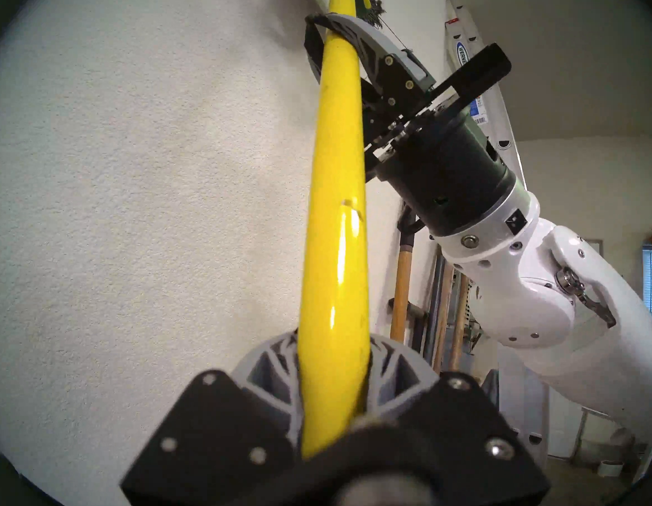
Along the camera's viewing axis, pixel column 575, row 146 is 235.3 centimetres out.
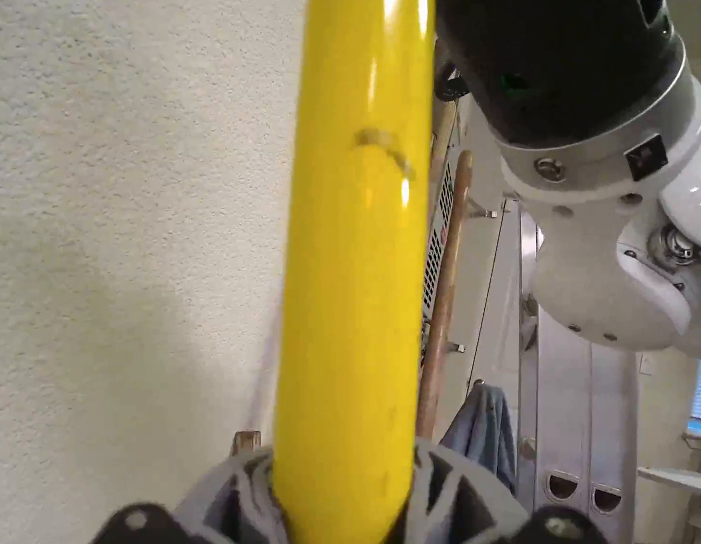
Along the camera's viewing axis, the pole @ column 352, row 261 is 8.5 centimetres out.
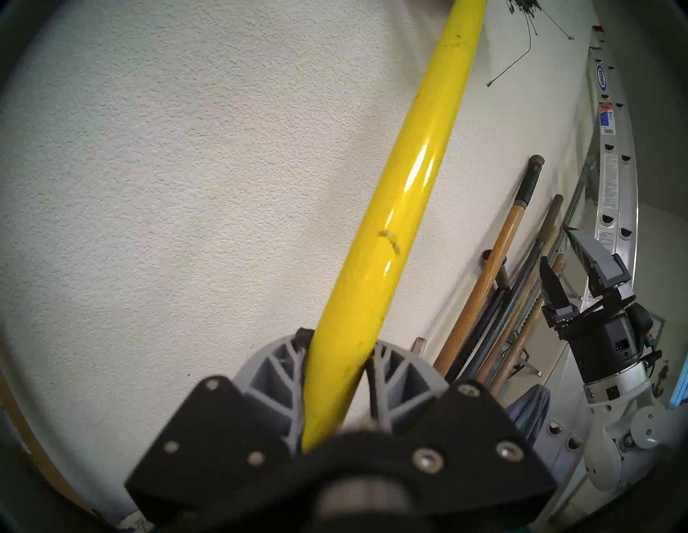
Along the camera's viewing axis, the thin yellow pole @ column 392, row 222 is 11.1 centimetres out.
